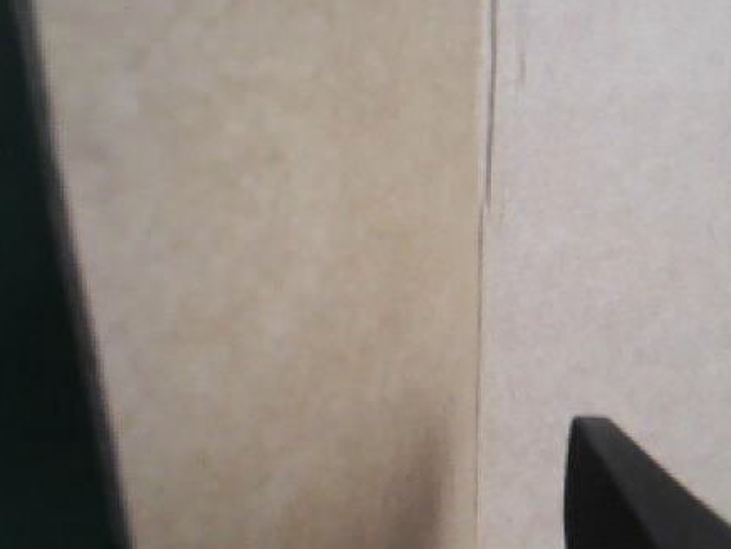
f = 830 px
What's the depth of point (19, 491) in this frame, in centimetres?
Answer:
13.7 centimetres
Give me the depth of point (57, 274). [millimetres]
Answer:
130 millimetres
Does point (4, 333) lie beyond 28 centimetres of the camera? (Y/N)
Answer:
N
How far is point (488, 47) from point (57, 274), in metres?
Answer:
0.082 metres
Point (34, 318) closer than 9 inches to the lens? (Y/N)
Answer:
Y
